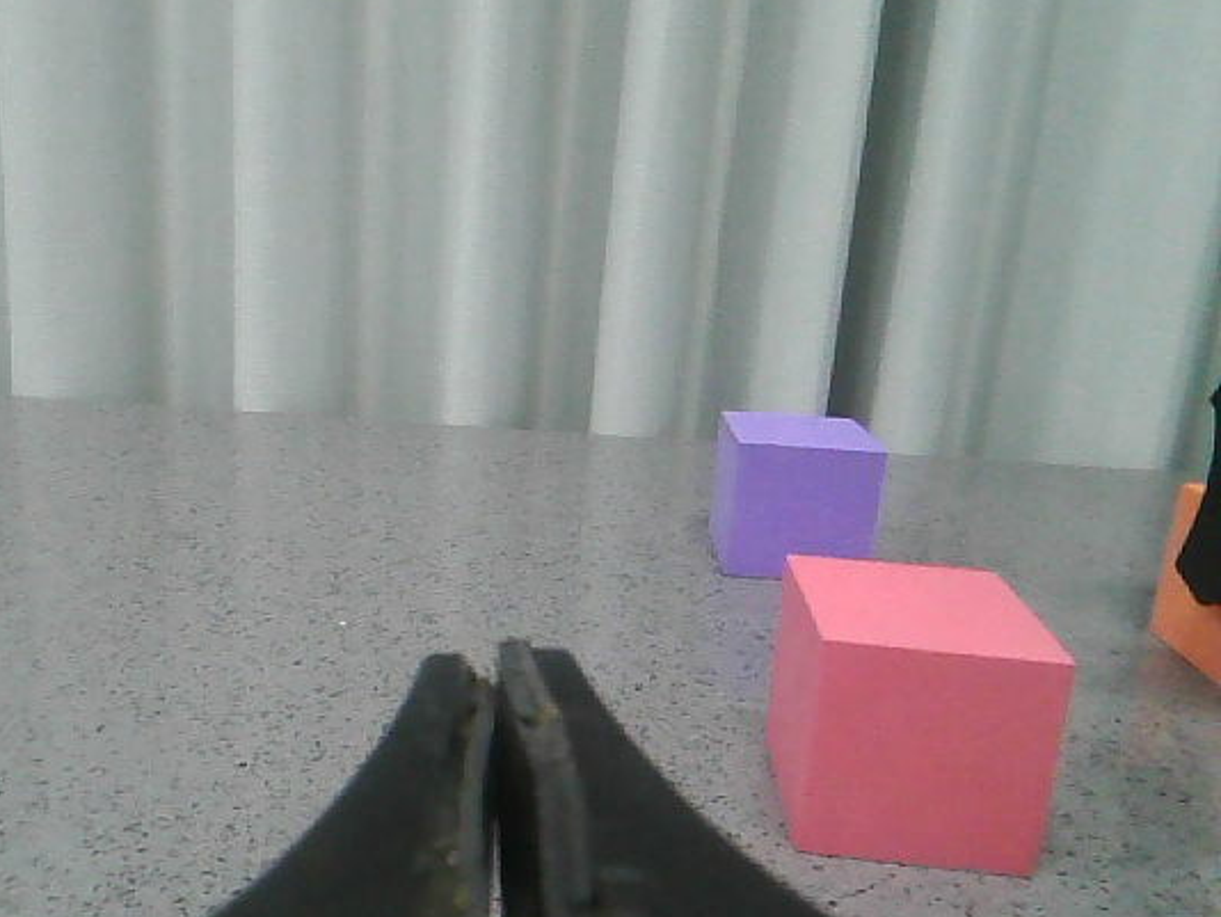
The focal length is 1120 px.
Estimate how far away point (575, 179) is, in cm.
70.6
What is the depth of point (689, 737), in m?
0.35
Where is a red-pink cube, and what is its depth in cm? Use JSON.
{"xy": [924, 687], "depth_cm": 27.7}
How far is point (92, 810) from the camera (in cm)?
29.6
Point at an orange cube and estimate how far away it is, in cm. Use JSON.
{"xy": [1183, 623], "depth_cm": 42.7}
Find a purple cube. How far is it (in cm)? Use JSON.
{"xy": [796, 485], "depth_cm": 47.0}
